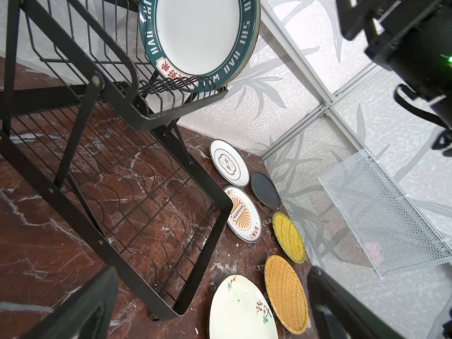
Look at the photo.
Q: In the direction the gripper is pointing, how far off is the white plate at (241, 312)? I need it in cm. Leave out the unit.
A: 18
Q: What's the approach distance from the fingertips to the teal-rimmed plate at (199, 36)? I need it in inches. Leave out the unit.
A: 14
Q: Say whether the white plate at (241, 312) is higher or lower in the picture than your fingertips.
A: lower
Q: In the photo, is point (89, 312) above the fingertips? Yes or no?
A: no
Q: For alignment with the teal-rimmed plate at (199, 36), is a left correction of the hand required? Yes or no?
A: yes
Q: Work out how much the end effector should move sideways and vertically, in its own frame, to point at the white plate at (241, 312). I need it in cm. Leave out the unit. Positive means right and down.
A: 6, 37
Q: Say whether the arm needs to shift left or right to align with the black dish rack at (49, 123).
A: left
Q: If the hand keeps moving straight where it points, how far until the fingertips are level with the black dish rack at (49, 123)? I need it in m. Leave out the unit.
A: 0.30
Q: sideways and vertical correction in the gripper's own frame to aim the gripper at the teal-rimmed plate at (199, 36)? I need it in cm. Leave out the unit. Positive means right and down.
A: -2, -13
